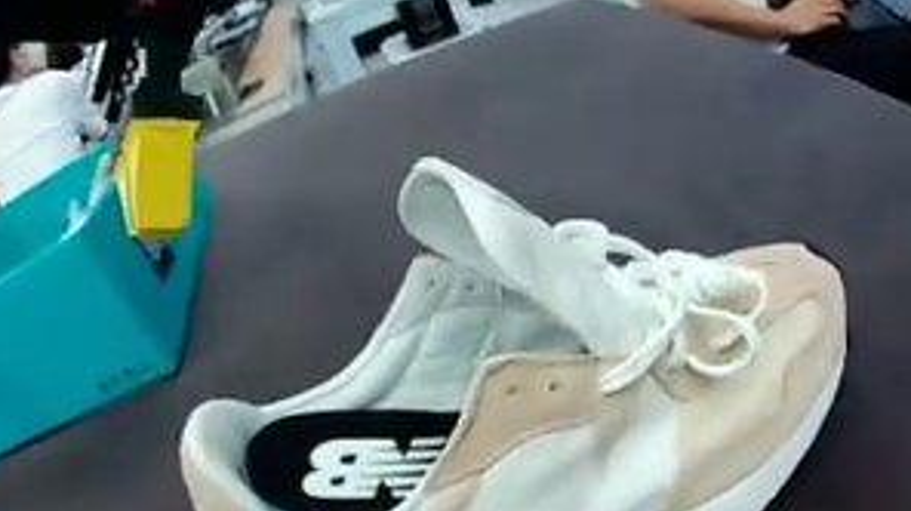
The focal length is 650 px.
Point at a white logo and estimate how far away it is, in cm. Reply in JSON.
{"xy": [349, 469], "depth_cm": 22.9}
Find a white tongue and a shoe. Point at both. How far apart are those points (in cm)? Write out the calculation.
White tongue: at (546, 269), depth ≈ 18.2 cm
Shoe: at (573, 401), depth ≈ 19.4 cm
Offset across the image ≈ 4.1 cm
Depth offset = 19.4 - 18.2 = 1.2 cm
Straight-line distance = √(offset across the image² + depth offset²) = √(4.1² + 1.2²) = 4.3 cm
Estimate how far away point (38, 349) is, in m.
0.45
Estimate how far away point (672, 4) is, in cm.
102.5
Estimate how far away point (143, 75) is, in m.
0.21
